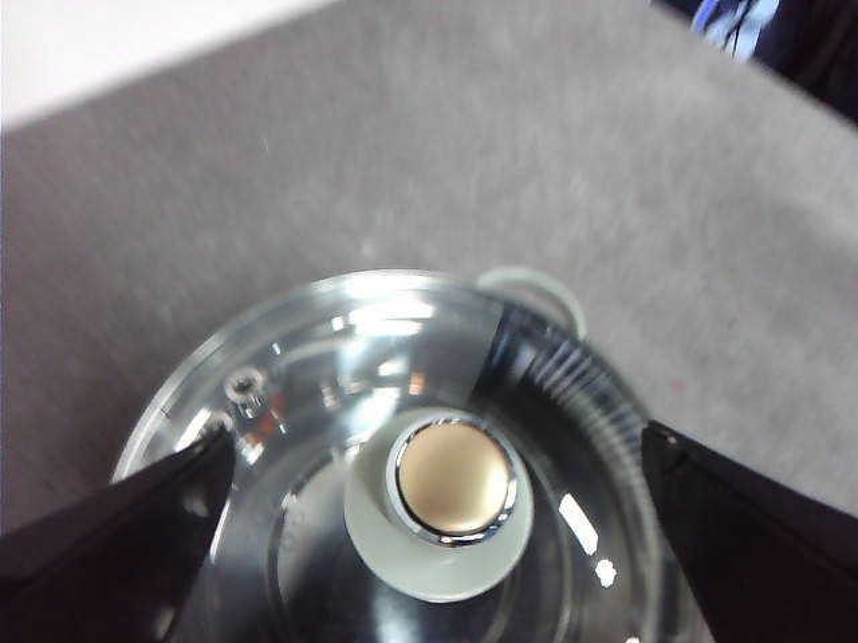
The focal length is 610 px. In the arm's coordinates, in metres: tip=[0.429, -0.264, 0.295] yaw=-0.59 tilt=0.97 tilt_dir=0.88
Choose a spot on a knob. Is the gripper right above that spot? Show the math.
Knob: at (455, 481)
Spot straight below the gripper: (400, 560)
Error right in the picture ≈ 0.017 m
Error up in the picture ≈ 0.021 m
Picture right, in the arm's axes = (cos(yaw), sin(yaw)) = (cos(-0.59), sin(-0.59)) = (0.831, -0.556)
Picture up, in the arm's axes = (-sin(yaw), cos(yaw)) = (0.556, 0.831)
Move = error right × picture right + error up × picture up = 0.017 × (0.831, -0.556) + 0.021 × (0.556, 0.831) = (0.026, 0.008) m
New position = tip + move = (0.429, -0.264) + (0.026, 0.008) = (0.455, -0.256) m
Length of the move = √(0.026² + 0.008²) = 0.027 m
Lined up (within 0.02 m)? 0.027 ≥ 0.02, so no
